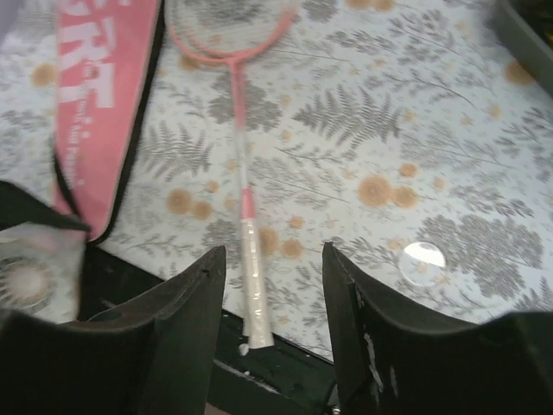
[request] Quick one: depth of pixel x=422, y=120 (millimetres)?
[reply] Approximately 483 millimetres.
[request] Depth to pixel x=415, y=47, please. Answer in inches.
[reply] Maybe 19.8 inches.
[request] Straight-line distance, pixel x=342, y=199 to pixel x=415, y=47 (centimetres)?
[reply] About 25.7 centimetres, straight-line.
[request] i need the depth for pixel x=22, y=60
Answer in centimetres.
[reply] It's 61.5 centimetres away.
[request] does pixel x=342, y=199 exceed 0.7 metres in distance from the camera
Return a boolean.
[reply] False
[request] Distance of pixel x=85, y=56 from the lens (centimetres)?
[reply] I'd estimate 59.0 centimetres.
